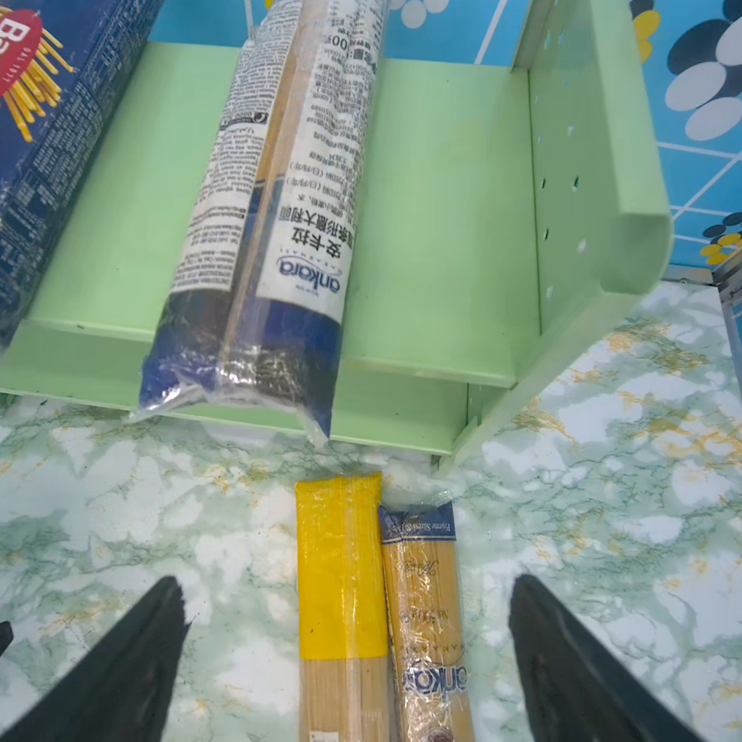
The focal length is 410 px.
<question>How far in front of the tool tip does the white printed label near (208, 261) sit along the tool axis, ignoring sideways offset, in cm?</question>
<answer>10.6 cm</answer>
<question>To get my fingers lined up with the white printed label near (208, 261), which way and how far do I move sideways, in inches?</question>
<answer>2.1 in left</answer>
